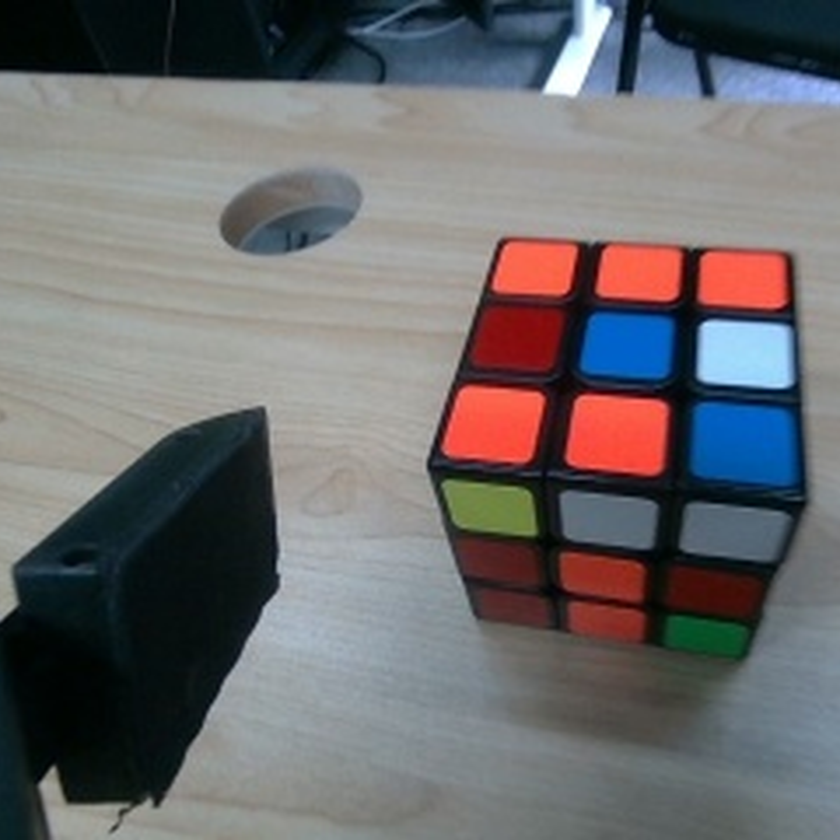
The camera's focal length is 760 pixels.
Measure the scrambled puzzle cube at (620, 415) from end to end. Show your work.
Actual size ≈ 7.6 cm
Edge pixels: (605, 637), (632, 242)
Size in pixels = √((632 − 605)² + (637 − 242)²) = 396 px
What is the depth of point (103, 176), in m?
0.29
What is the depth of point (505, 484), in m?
0.12
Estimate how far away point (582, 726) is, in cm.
14.3
